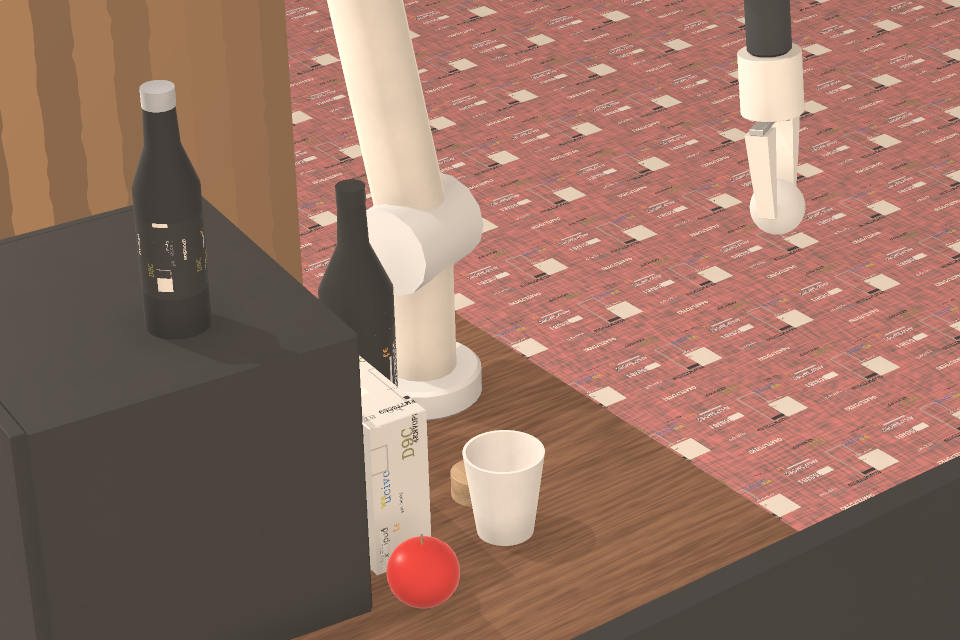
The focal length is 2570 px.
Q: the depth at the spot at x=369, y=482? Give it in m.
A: It's about 2.43 meters away.
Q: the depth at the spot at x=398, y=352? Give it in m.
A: It's about 2.72 meters away.
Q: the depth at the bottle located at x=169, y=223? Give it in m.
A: It's about 2.23 meters away.
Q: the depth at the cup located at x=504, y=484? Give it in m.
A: It's about 2.47 meters away.
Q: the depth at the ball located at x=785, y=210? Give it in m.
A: It's about 2.38 meters away.
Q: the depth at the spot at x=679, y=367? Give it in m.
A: It's about 4.06 meters away.
